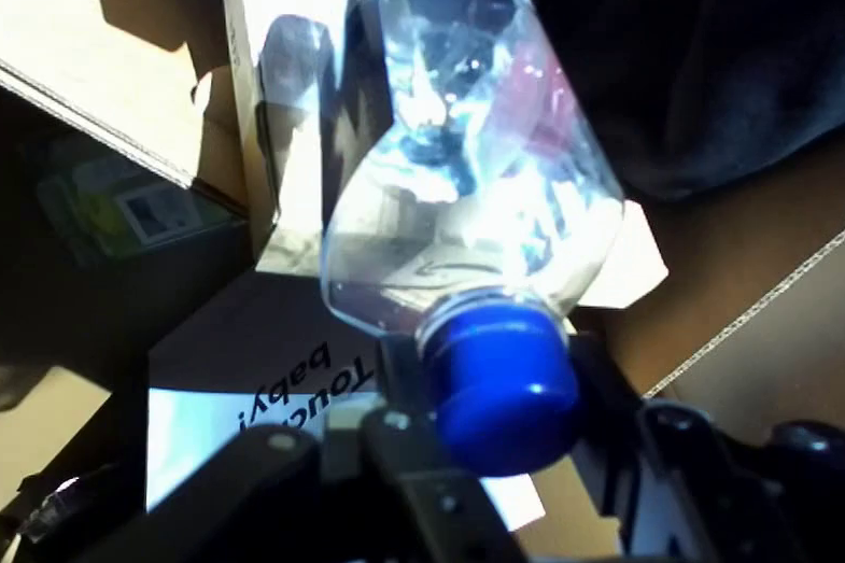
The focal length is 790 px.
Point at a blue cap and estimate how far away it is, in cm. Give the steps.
Position in the image: (498, 370)
Endpoints: (486, 305), (521, 473)
Size in pixels = √((521 − 486)² + (473 − 305)²) = 172 px
Actual size ≈ 3.4 cm
Depth = focal length × actual size / size in pixels = 790 × 3.4 / 172 = 15.6 cm
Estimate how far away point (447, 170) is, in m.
0.17
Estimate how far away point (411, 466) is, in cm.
11.1
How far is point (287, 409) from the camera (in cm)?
44.6
